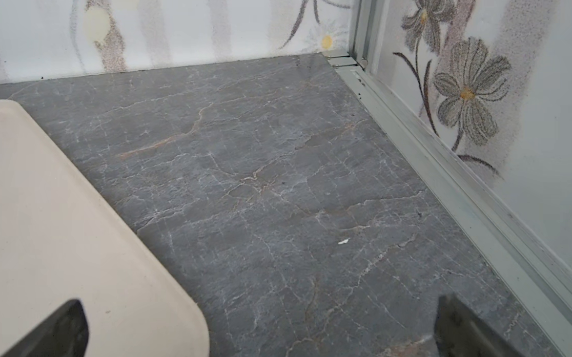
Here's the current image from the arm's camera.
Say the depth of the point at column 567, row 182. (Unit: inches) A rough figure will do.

13 in

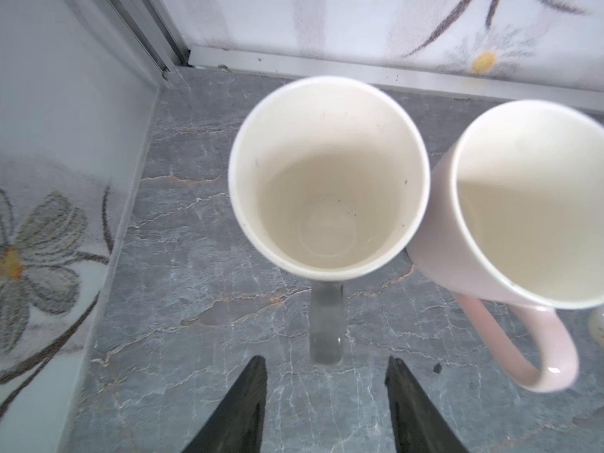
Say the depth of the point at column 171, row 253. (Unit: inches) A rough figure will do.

8 in

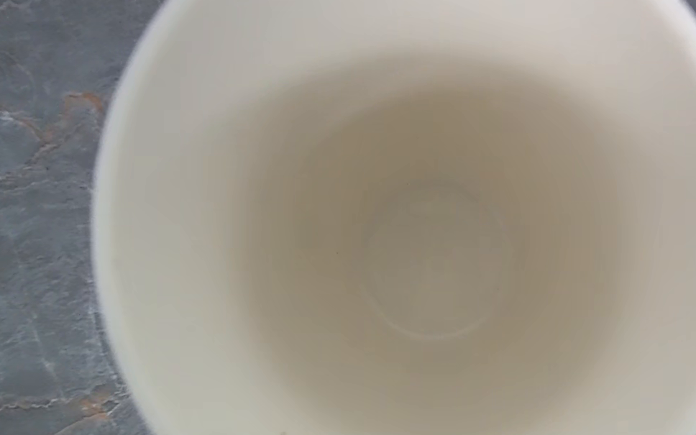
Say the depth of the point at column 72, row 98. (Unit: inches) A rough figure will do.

8 in

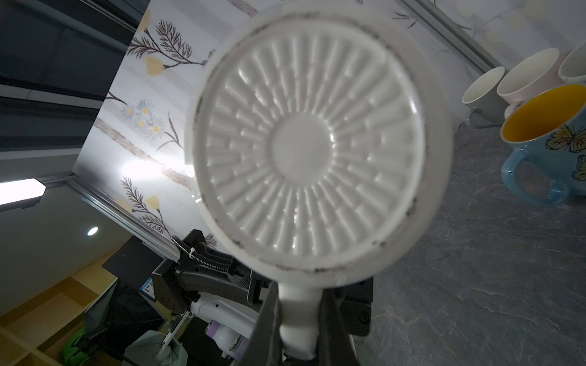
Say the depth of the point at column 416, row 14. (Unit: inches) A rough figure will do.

23 in

